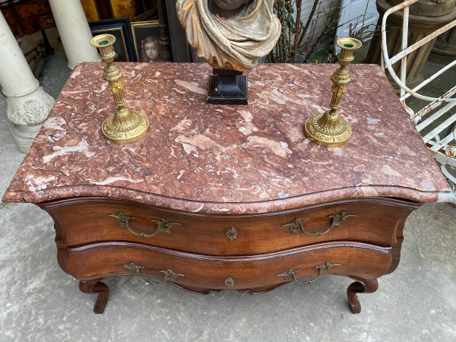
Do you know how wide the black lacquered stand is (meters)? 0.11
Give the depth of the chest of drawers relative to the camera. Answer in meters. 1.25
Give an estimate of the overall length of the chest of drawers. Answer in meters. 1.19
How far is the black lacquered stand from me, looking through this camera (meters)? 1.44
Give the true size of the brass candlestick at <122, 115> along its longest axis. Answer in meters. 0.31
